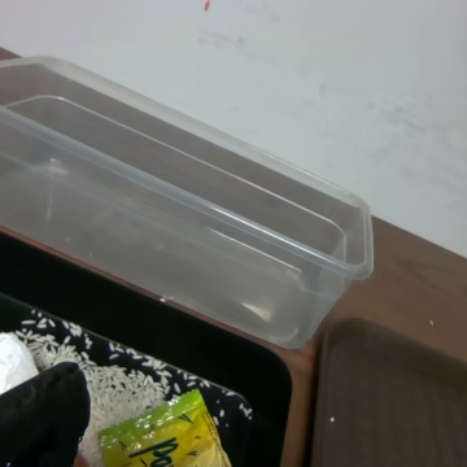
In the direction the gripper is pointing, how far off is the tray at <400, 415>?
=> 0.16m
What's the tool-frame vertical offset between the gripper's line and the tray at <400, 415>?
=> 0.20m down
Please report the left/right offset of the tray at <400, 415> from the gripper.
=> 0.09m to the right
